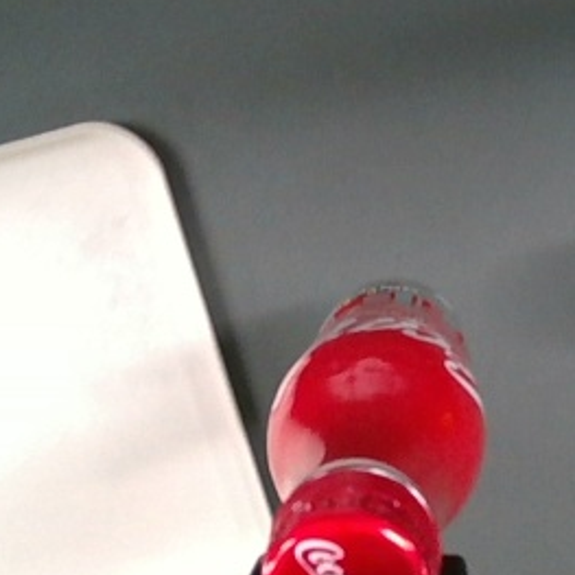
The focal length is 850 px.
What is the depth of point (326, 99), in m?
0.418
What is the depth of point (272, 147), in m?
0.423
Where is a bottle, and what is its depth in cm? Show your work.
Location: (374, 436)
Opposite edges: (272, 471), (476, 477)
Apparent size = sqrt((476 - 272)^2 + (477 - 471)^2) = 204 px
True size: about 4.3 cm
Distance = focal length * true size / apparent size = 850 * 4.3 / 204 = 17.9 cm
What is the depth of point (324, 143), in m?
0.422
